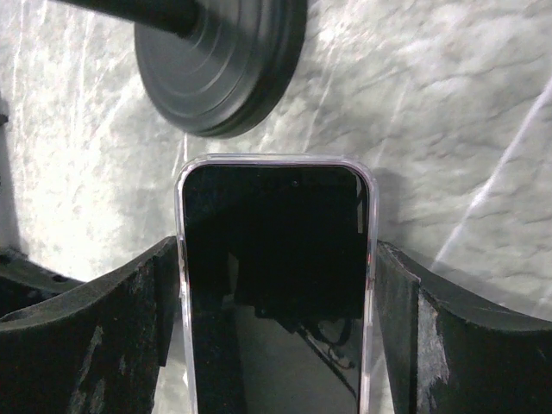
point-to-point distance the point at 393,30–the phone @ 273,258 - 96 millimetres
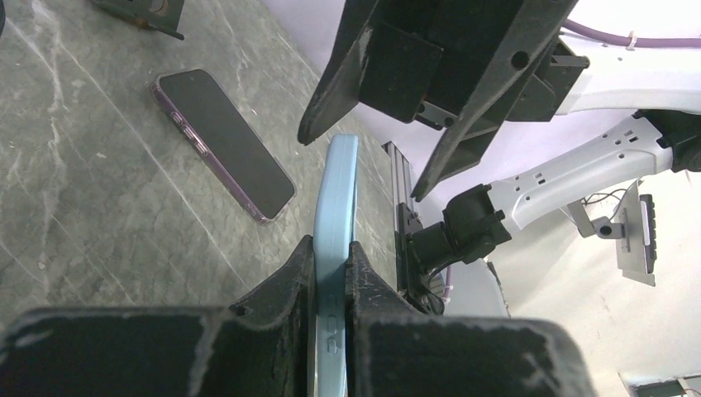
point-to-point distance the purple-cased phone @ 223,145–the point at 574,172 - 402 millimetres
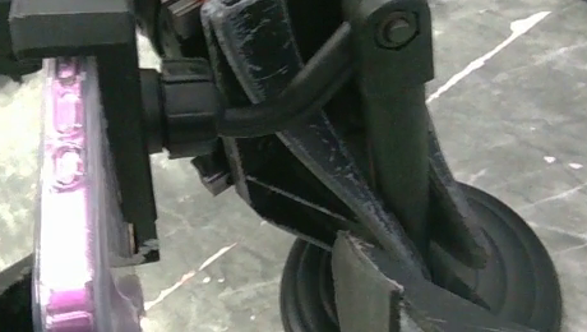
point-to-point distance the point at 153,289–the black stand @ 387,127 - 190 millimetres
